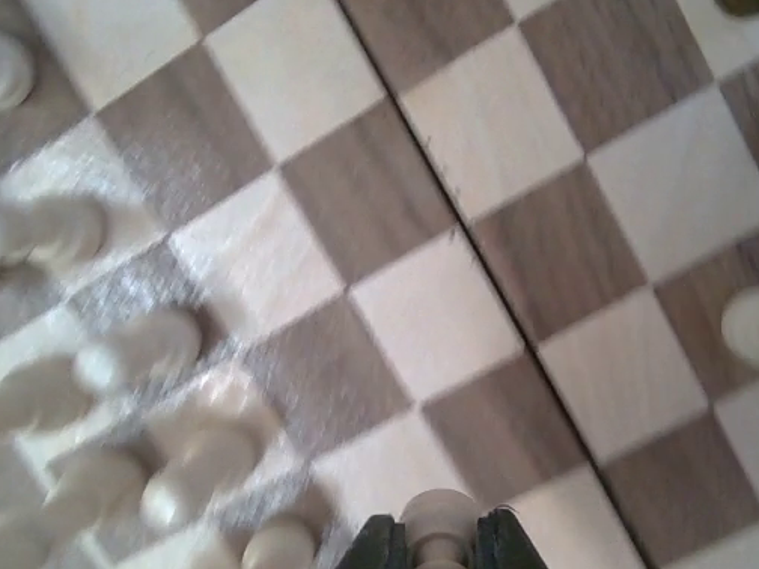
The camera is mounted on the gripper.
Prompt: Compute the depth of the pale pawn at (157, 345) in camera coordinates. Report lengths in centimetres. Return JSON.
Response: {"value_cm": 12.2}

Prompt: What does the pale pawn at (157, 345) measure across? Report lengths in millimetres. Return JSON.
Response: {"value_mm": 13}

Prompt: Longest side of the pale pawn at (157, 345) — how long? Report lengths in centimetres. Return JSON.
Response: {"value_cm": 2.8}

